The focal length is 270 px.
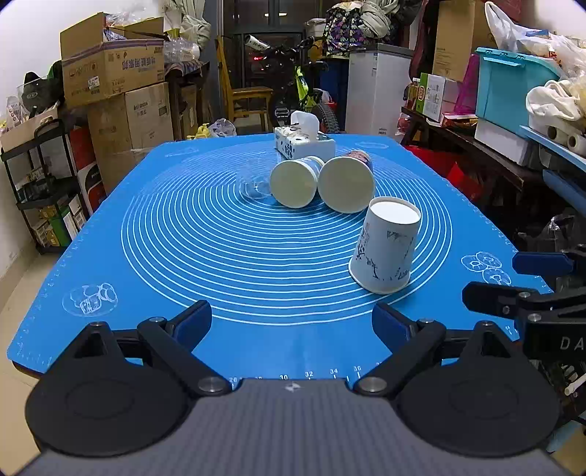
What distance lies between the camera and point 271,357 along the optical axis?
0.21 meters

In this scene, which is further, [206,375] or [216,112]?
[216,112]

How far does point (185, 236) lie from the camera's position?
0.34 meters

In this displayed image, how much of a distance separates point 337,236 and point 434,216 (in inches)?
6.81

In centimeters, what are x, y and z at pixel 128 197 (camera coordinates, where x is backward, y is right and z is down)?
(-42.8, -30.1, -7.8)

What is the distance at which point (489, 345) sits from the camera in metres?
0.07

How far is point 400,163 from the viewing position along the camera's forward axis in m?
0.56

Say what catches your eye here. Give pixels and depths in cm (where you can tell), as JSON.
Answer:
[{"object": "clear glass", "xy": [254, 181]}, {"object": "tissue box", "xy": [304, 141], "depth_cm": 50.3}]

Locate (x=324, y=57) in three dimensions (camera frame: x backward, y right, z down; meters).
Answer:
(-2.019, 0.274, -1.613)

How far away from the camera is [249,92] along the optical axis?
77.70 inches

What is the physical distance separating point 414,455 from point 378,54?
5.640ft

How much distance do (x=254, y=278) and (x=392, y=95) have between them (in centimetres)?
156.6

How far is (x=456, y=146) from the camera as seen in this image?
42.84 inches

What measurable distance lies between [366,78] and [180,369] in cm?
186.6

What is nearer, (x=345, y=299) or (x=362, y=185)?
(x=345, y=299)

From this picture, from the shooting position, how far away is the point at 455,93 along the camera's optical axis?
2.918 feet

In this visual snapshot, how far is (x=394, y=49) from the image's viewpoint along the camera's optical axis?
4.013ft

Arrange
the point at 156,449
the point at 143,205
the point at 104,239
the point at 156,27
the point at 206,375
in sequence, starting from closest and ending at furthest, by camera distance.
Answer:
1. the point at 156,449
2. the point at 206,375
3. the point at 104,239
4. the point at 143,205
5. the point at 156,27
